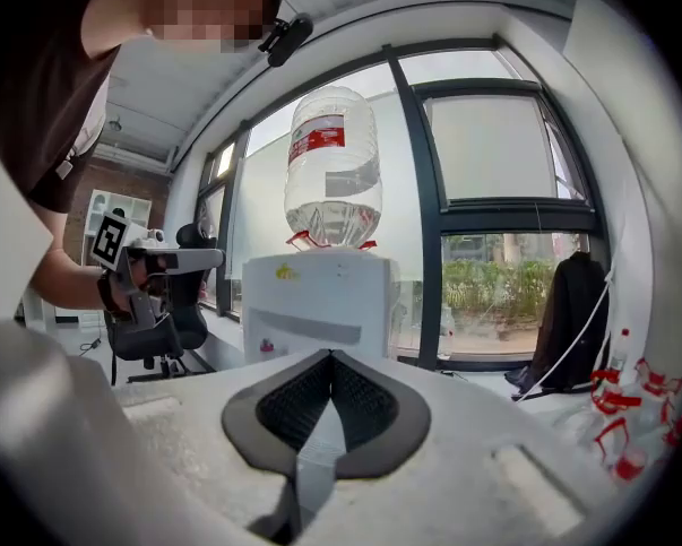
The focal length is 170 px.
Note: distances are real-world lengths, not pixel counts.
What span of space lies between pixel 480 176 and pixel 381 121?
0.655 m

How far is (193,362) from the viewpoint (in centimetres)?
109.9

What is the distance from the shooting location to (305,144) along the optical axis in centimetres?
30.5

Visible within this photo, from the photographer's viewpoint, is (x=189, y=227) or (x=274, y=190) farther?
(x=274, y=190)

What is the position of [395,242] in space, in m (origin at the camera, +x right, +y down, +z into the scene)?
(0.266, -0.148, 0.809)

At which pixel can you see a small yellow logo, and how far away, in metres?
(284,273), 0.277 metres

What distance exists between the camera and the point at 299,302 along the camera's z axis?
263 millimetres

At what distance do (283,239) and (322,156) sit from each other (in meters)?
0.923

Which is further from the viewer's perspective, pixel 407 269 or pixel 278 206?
pixel 278 206

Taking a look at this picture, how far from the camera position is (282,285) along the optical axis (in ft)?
0.916

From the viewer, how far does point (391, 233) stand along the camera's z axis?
817mm

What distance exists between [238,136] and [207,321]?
193.4 centimetres

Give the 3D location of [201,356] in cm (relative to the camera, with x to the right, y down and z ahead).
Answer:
(-115.6, 71.6, 111.1)

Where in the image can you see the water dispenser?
(314, 314)

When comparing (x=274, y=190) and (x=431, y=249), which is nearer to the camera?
(x=431, y=249)

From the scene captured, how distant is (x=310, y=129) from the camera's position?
30.1 centimetres

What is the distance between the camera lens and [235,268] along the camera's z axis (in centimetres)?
141.9

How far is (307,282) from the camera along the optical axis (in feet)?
0.842

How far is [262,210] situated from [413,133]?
116.7 centimetres
